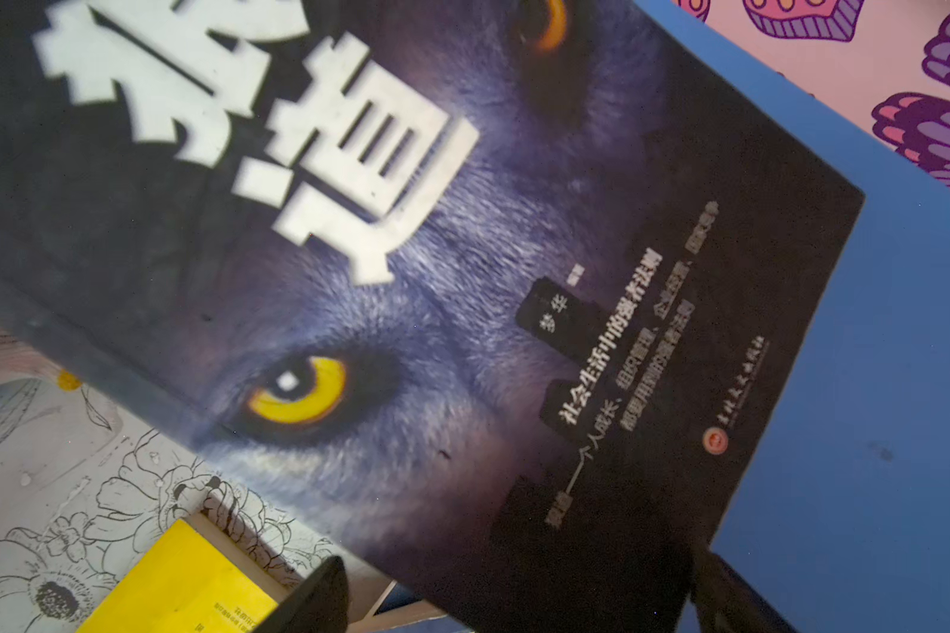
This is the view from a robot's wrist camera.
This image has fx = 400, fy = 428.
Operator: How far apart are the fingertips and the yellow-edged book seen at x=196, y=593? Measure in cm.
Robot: 22.3
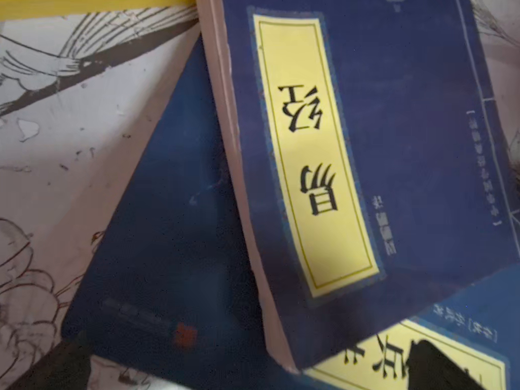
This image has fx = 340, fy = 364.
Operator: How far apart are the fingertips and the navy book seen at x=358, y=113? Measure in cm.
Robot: 8.8
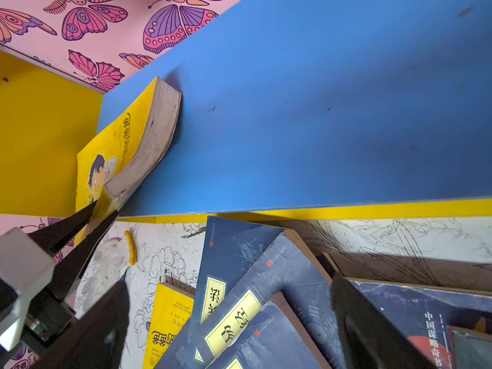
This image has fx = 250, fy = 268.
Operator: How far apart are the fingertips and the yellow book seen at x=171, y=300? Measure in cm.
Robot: 35.9
